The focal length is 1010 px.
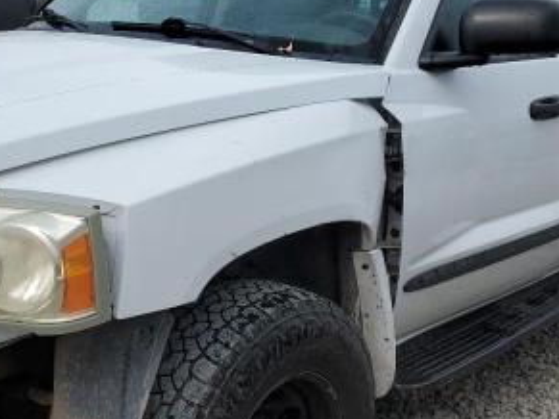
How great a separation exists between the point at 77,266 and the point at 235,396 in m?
0.50

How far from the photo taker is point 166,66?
8.50 feet

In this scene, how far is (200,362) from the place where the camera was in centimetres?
212

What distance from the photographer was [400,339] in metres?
3.09

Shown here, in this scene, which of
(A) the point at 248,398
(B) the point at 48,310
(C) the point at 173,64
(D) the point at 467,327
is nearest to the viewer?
(B) the point at 48,310

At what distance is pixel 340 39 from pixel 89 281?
52.1 inches

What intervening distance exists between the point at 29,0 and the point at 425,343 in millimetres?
3035

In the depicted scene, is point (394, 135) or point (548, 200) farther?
point (548, 200)

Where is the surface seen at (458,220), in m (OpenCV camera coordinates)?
(0.52, 0.03, 3.04)

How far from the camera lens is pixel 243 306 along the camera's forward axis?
2.24 m

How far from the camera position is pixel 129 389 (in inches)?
82.1

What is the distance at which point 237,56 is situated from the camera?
281 cm

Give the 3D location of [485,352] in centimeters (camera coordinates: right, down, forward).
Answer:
(64, 45, 323)

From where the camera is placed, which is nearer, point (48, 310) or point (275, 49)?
point (48, 310)

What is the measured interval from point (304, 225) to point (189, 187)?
1.41ft

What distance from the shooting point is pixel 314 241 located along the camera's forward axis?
107 inches

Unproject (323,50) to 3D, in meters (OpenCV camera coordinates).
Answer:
(0.12, -0.45, 2.89)

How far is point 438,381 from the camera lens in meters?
2.96

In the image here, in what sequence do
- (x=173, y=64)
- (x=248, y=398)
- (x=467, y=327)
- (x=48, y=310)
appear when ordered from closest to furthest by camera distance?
(x=48, y=310), (x=248, y=398), (x=173, y=64), (x=467, y=327)

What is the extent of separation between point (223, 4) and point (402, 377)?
4.09 feet

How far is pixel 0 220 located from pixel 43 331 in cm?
22

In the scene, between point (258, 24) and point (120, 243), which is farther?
point (258, 24)

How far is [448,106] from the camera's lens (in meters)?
2.92
